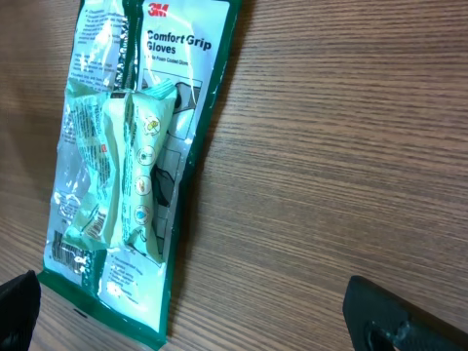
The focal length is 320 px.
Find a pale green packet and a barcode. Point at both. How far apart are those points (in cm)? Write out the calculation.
Pale green packet: pixel (122, 118), depth ~ 20.5 cm
Barcode: pixel (65, 253), depth ~ 27.0 cm
Offset in the image plane ~ 12.1 cm
Depth offset = 27.0 - 20.5 = 6.5 cm
Straight-line distance = sqrt(offset in the image plane**2 + depth offset**2) = sqrt(12.1**2 + 6.5**2) = 13.7 cm
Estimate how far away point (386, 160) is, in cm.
16.3
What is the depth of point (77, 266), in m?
0.27
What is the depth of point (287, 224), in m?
0.19
